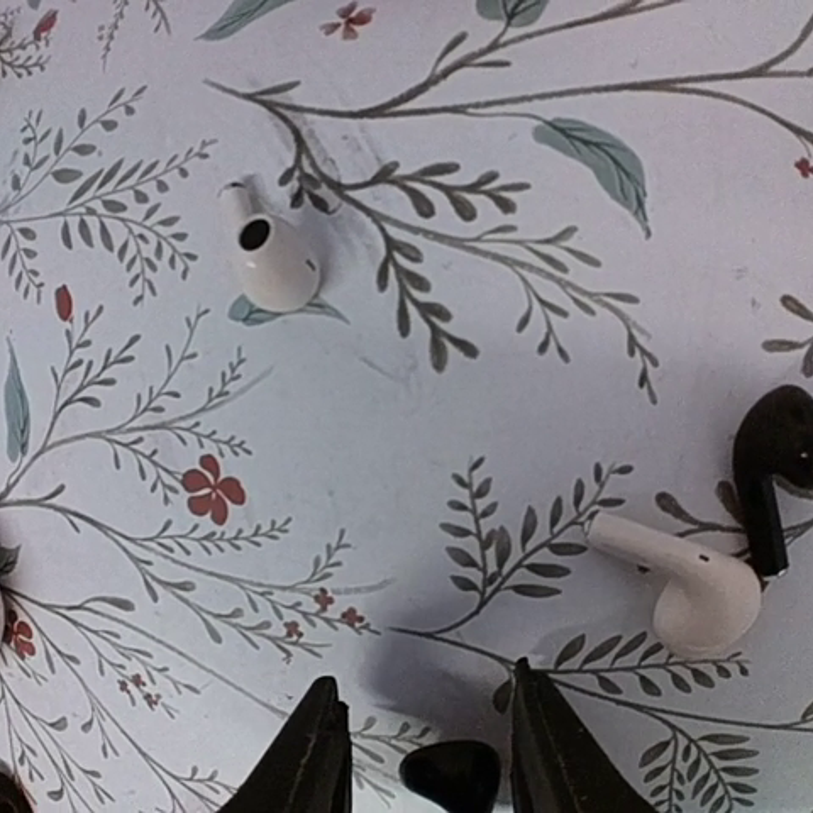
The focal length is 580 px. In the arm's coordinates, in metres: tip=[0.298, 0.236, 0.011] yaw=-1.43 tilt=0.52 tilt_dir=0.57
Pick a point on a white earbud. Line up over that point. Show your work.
White earbud: pixel (275, 261)
Where the gripper would land: (435, 686)
Offset right in the image ≈ -0.021 m
Offset up in the image ≈ 0.077 m
Image right, in the arm's axes = (cos(yaw), sin(yaw)) = (cos(-1.43), sin(-1.43)) = (0.140, -0.990)
Image up, in the arm's axes = (-sin(yaw), cos(yaw)) = (0.990, 0.140)
Move = offset right · image right + offset up · image up = -0.021 · (0.140, -0.990) + 0.077 · (0.990, 0.140) = (0.073, 0.032) m
New position = tip + move = (0.298, 0.236) + (0.073, 0.032) = (0.371, 0.268) m
Length of the move = √(0.073² + 0.032²) = 0.080 m
Lined up before moving (within 0.02 m)? 0.080 ≥ 0.02, so no
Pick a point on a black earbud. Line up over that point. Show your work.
Black earbud: pixel (786, 441)
Where the gripper would land: (435, 686)
Offset right in the image ≈ 0.057 m
Offset up in the image ≈ 0.044 m
Image right, in the arm's axes = (cos(yaw), sin(yaw)) = (cos(-1.43), sin(-1.43)) = (0.140, -0.990)
Image up, in the arm's axes = (-sin(yaw), cos(yaw)) = (0.990, 0.140)
Move = offset right · image right + offset up · image up = 0.057 · (0.140, -0.990) + 0.044 · (0.990, 0.140) = (0.052, -0.050) m
New position = tip + move = (0.298, 0.236) + (0.052, -0.050) = (0.350, 0.186) m
Length of the move = √(0.052² + (-0.050)²) = 0.072 m
Lined up before moving (within 0.02 m)? 0.072 ≥ 0.02, so no
